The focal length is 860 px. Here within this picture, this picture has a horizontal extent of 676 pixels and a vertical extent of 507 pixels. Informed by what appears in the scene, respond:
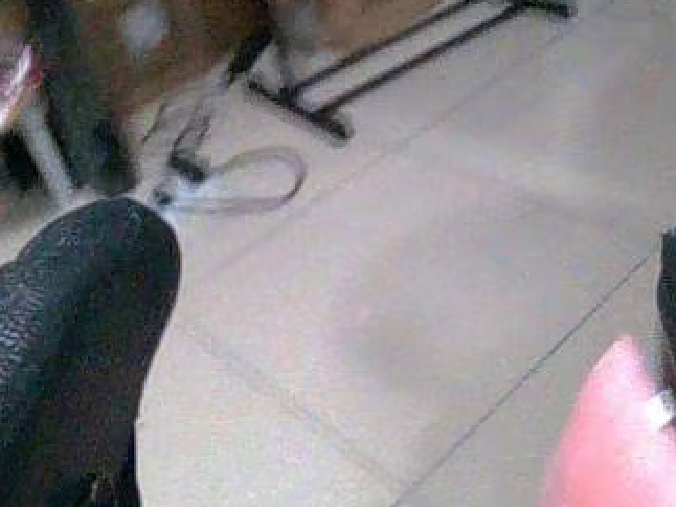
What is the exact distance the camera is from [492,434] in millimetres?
1100

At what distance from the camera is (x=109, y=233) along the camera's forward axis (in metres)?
0.082

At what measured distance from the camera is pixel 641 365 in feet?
2.341

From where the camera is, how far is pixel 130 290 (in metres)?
0.080

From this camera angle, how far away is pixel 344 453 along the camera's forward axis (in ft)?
3.688

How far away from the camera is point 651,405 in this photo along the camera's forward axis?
67.5cm

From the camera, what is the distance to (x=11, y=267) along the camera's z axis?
7.6cm

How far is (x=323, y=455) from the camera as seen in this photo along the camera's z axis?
1.128 meters

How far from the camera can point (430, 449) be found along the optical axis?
1.103 m
